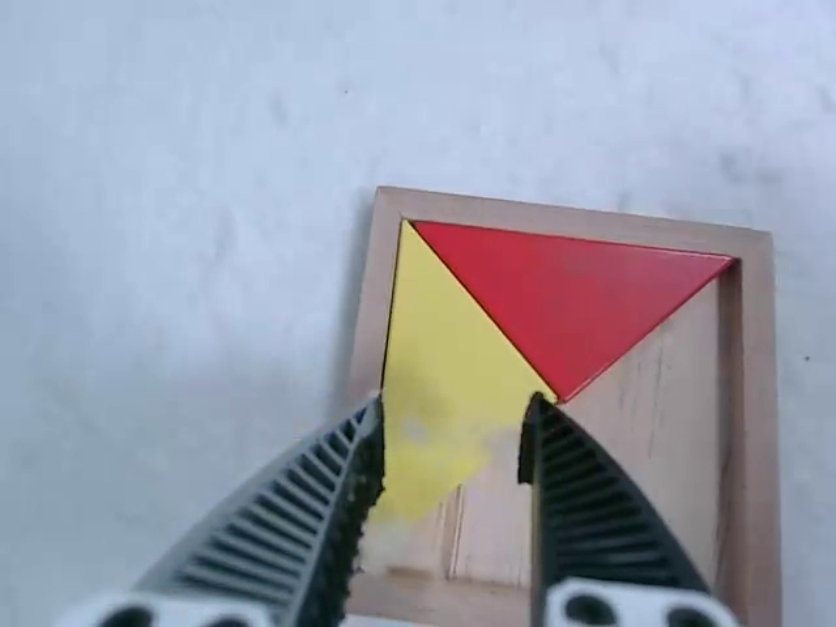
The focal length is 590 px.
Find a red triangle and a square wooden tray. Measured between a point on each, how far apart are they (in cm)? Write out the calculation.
Red triangle: pixel (562, 294), depth ≈ 17.5 cm
Square wooden tray: pixel (751, 393), depth ≈ 17.2 cm
Offset in the image plane ≈ 6.1 cm
Depth offset = 17.5 - 17.2 = 0.3 cm
Total distance = √(offset in the image plane² + depth offset²) = √(6.1² + 0.3²) = 6.1 cm
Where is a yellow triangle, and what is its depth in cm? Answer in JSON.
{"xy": [444, 345], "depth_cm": 17.1}
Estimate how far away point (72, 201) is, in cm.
18.6
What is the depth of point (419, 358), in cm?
17.0
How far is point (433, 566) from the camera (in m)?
0.162
